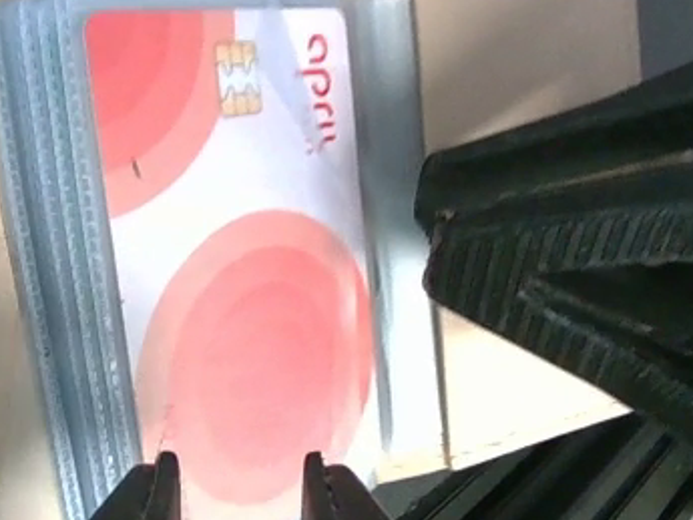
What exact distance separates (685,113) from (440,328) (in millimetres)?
58

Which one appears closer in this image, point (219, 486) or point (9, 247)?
point (9, 247)

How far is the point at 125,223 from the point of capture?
106 millimetres

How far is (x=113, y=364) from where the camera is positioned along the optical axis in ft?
0.355

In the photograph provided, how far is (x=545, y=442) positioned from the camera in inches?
10.39

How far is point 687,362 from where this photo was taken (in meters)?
0.138

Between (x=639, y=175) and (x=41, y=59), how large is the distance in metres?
0.087

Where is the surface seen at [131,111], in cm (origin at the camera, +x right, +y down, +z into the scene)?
(-2.9, -2.0, 10.4)

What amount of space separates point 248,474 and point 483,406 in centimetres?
6.2

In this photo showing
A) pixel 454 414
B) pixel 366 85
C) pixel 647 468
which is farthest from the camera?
pixel 647 468

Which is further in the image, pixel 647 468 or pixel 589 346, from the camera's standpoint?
pixel 647 468

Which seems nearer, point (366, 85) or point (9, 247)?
point (9, 247)

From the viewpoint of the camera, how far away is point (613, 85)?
0.176 m

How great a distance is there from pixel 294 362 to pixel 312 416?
11 mm

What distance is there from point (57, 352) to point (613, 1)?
0.133m

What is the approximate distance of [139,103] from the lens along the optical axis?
0.345ft

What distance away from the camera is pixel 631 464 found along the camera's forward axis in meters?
0.285

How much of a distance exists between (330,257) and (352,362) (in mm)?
21

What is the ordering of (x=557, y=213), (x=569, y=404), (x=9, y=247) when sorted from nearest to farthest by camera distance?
(x=9, y=247) → (x=557, y=213) → (x=569, y=404)

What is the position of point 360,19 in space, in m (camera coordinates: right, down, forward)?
(0.002, -0.044, 0.143)

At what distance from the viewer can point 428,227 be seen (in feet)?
0.495

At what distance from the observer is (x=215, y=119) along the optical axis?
11.6 cm

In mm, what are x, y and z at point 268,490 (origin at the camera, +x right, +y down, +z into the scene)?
(-13, 38, 132)
